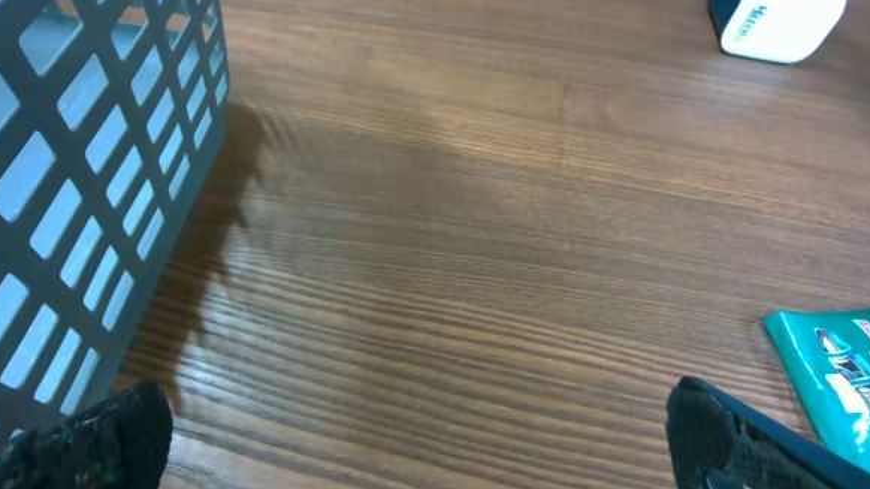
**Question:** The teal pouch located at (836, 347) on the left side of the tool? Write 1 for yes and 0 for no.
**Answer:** 0

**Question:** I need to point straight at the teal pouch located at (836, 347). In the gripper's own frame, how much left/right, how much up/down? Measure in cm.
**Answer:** 24.2 centimetres to the right; 11.0 centimetres down.

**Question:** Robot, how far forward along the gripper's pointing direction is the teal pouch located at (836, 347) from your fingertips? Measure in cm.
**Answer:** 15.2 centimetres.

